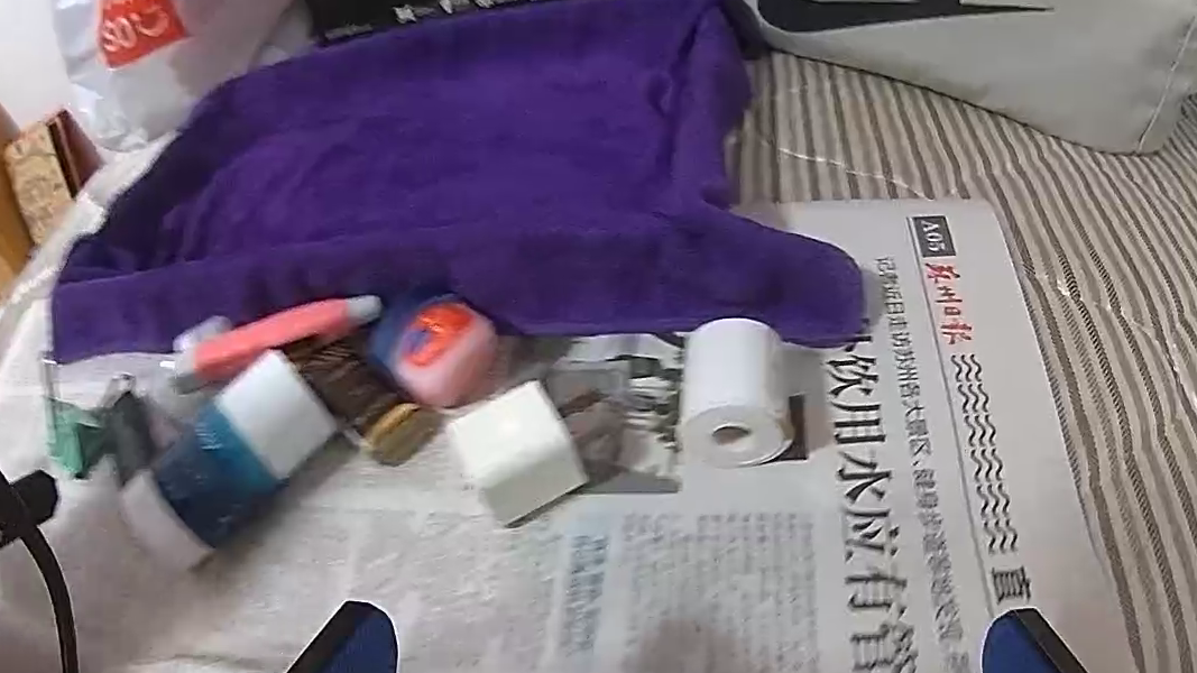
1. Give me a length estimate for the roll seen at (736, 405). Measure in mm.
40
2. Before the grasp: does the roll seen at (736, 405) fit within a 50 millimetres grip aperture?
yes
